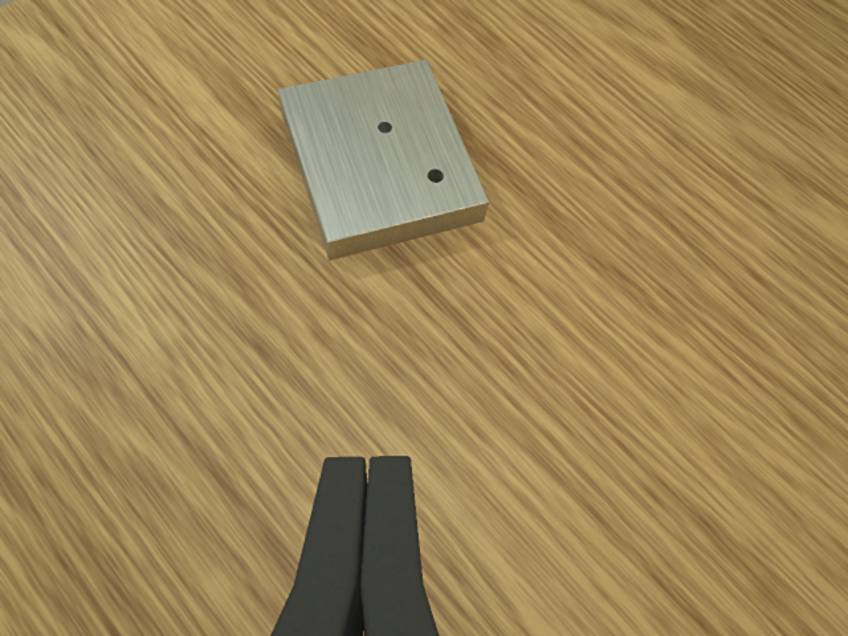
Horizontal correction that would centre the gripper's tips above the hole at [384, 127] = 19.5cm
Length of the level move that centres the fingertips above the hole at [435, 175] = 17.0cm
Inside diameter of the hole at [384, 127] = 0.7cm
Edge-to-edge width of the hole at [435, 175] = 0.8cm
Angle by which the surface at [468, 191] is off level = 0 deg
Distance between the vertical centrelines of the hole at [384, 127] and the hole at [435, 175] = 3.6cm
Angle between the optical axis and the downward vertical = 25 deg
